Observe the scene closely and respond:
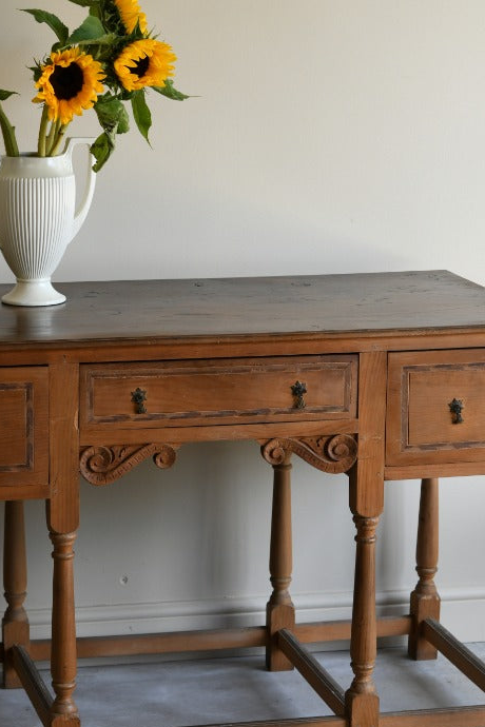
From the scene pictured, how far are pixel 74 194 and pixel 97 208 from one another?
0.36m

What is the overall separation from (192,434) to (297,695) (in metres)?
0.84

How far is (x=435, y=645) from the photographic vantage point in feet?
11.4

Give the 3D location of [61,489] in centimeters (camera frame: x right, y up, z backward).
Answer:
(-34, -24, -277)

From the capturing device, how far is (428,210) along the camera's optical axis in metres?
3.52

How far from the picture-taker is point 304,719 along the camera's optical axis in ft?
9.75

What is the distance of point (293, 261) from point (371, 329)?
2.20 ft

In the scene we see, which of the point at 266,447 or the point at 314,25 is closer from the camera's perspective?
the point at 266,447

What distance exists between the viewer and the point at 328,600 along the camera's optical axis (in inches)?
143

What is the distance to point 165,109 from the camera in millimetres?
3328

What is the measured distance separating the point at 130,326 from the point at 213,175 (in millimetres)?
679

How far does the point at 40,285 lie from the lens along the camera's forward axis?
297 centimetres

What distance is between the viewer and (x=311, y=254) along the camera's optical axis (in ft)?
11.4

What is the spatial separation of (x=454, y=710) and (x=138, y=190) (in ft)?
4.34

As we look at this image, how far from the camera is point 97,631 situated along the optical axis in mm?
3490

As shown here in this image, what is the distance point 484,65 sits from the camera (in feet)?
11.4

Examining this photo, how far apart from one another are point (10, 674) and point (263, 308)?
1.03 metres

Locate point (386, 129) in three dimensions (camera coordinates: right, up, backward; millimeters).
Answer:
(333, 543, -3459)

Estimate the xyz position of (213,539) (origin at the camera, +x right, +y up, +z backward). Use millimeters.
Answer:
(-69, -421, -3533)

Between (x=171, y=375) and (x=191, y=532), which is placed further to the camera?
(x=191, y=532)

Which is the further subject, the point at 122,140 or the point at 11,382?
the point at 122,140
